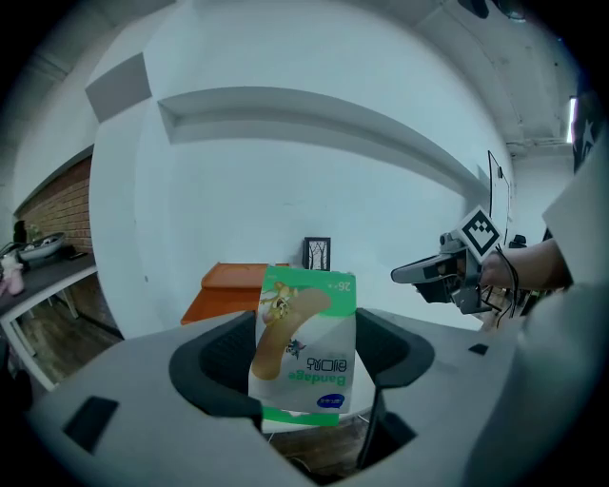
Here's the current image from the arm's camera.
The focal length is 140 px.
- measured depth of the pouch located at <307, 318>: 3.5 in
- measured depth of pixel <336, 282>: 3.9 in
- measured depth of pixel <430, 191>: 33.7 in
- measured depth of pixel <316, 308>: 3.6 in
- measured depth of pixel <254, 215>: 25.0 in
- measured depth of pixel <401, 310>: 38.5 in
